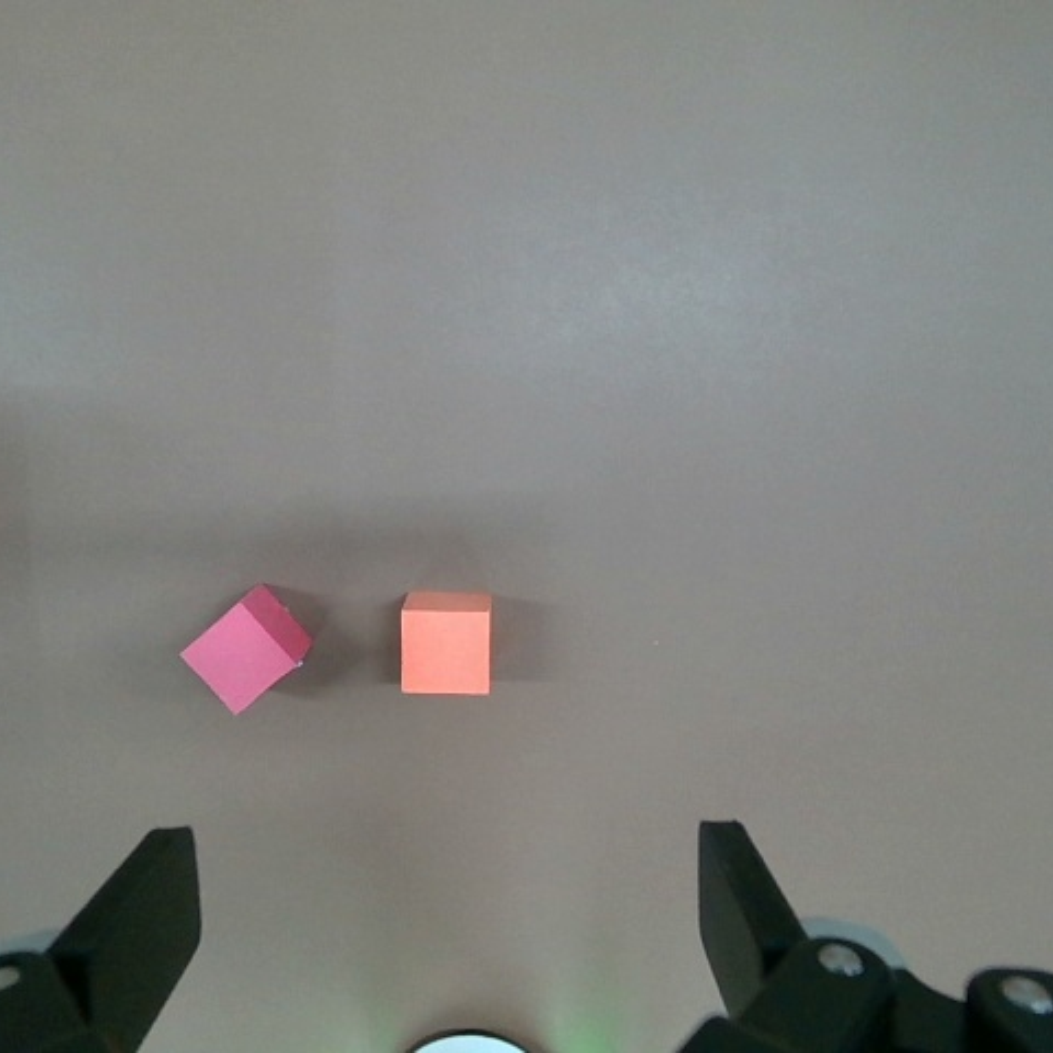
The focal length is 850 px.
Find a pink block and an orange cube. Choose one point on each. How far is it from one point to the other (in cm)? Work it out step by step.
Pink block: at (253, 646), depth ≈ 58.6 cm
Orange cube: at (444, 624), depth ≈ 58.7 cm
Difference in the image plane ≈ 13.3 cm
Depth difference = 58.7 - 58.6 = 0.1 cm
Distance = sqrt(difference in the image plane^2 + depth difference^2) = sqrt(13.3^2 + 0.1^2) = 13.3 cm
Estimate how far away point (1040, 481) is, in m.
0.630
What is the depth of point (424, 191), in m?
0.595
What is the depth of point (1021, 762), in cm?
66.6
